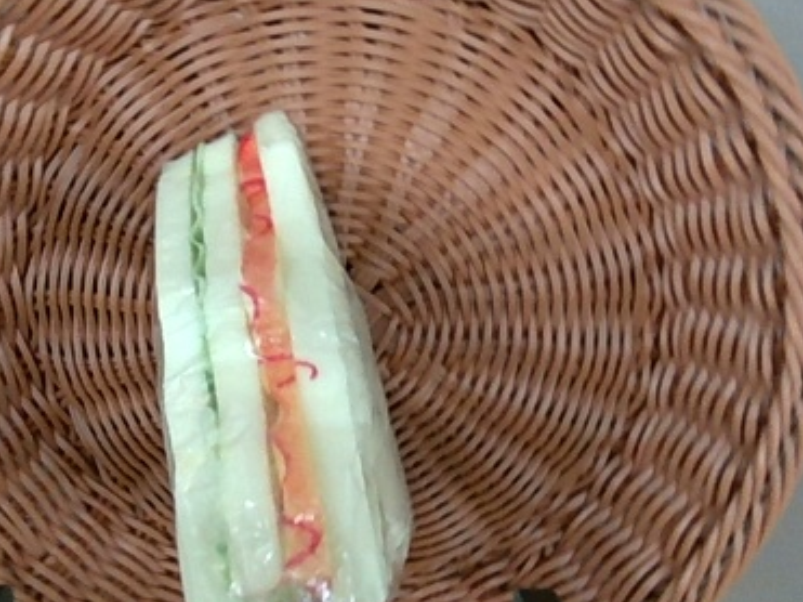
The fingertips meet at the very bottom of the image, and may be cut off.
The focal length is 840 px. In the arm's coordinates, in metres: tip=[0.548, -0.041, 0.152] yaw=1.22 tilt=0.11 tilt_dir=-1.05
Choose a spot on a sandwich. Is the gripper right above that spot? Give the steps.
Sandwich: at (271, 408)
Going straight down, the gripper lands at: (290, 520)
Error right in the picture ≈ -0.006 m
Error up in the picture ≈ 0.020 m
Picture right, in the arm's axes = (cos(yaw), sin(yaw)) = (cos(1.22), sin(1.22)) = (0.344, 0.939)
Picture up, in the arm's axes = (-sin(yaw), cos(yaw)) = (-0.939, 0.344)
Move = error right × picture right + error up × picture up = -0.006 × (0.344, 0.939) + 0.020 × (-0.939, 0.344) = (-0.021, 0.001) m
Target = tip + move = (0.548, -0.041) + (-0.021, 0.001) = (0.527, -0.040) m
Length of the move = √((-0.021)² + 0.001²) = 0.021 m
Lined up (within 0.02 m)? 0.021 ≥ 0.02, so no
